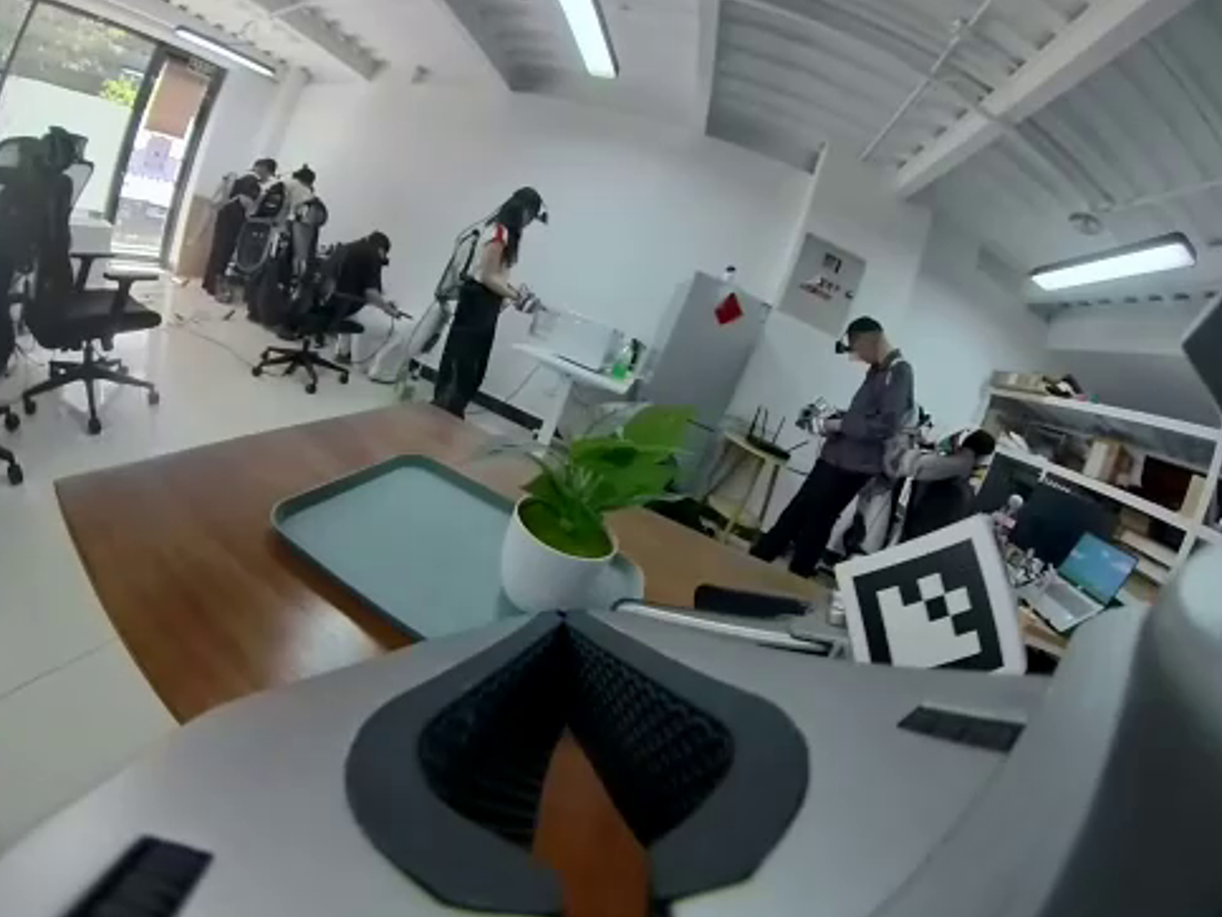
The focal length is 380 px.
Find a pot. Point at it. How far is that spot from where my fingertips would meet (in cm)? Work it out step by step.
Where the fingertips would meet: at (589, 588), depth ≈ 11.0 cm
Pot: at (541, 579), depth ≈ 29.7 cm
Ahead = object depth − fingertip depth = 29.7 − 11.0 = 18.7 cm
Right of the fingertips ≈ -2.6 cm
Down from the fingertips ≈ 8.3 cm
Total distance = √(ahead² + right² + down²) = √(18.7² + (-2.6)² + 8.3²) = 20.6 cm
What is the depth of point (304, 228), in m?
1.945
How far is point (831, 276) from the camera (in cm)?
230.4
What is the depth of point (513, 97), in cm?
287.2
